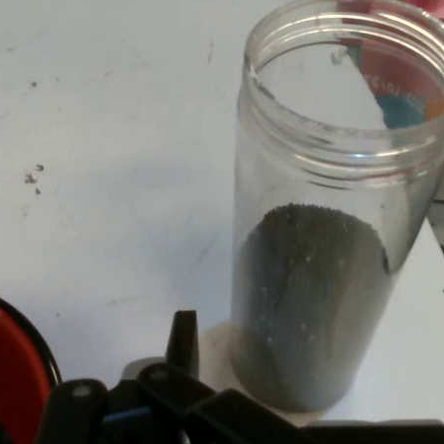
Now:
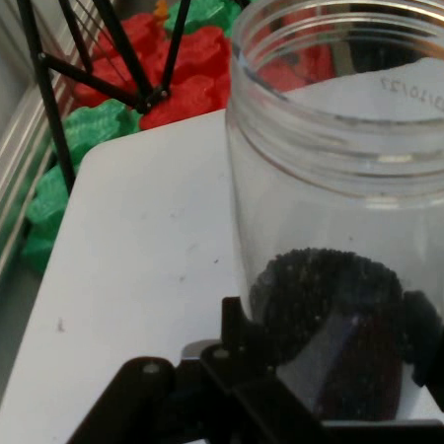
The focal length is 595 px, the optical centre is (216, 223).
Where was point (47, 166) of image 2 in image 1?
out of view
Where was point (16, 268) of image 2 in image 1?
out of view
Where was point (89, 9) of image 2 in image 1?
out of view
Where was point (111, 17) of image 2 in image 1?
out of view
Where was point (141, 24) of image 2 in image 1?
out of view
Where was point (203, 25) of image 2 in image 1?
out of view
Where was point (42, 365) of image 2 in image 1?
out of view
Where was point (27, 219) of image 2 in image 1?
out of view
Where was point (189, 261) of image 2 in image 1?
out of view
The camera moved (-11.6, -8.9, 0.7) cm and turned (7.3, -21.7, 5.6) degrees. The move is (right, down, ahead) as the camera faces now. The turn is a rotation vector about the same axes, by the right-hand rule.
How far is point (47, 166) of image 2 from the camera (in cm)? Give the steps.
In image 1: out of view, so can't triangulate
Depth ≈ 93.5 cm
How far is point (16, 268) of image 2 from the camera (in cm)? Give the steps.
In image 1: out of view, so can't triangulate
Depth ≈ 81.5 cm
